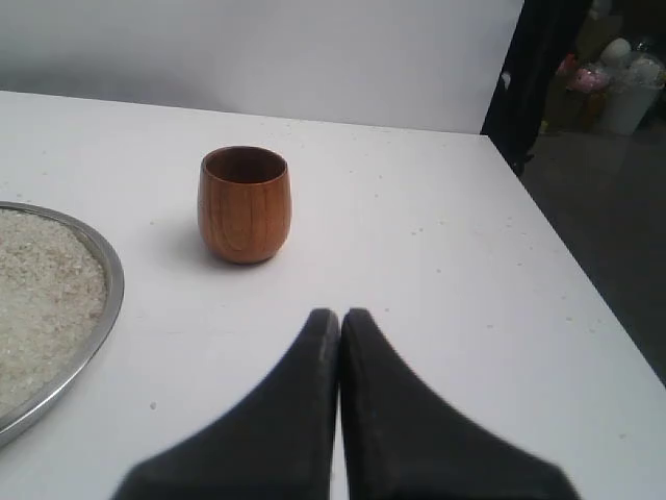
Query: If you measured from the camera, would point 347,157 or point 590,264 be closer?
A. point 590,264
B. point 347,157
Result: B. point 347,157
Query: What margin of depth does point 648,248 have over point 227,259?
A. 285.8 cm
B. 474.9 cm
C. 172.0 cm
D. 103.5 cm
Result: C. 172.0 cm
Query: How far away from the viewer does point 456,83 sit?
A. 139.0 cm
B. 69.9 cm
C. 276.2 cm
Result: B. 69.9 cm
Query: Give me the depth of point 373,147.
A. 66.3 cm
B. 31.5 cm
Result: A. 66.3 cm
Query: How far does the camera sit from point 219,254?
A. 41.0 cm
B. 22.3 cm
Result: A. 41.0 cm
